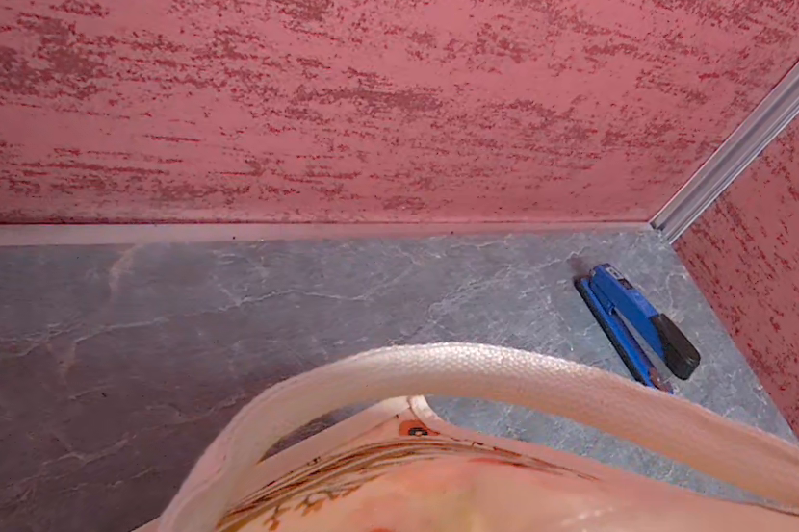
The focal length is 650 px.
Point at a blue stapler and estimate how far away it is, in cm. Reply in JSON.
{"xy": [635, 324], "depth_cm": 68.0}
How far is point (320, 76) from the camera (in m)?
0.460
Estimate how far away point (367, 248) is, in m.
0.582
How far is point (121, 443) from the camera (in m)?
0.387
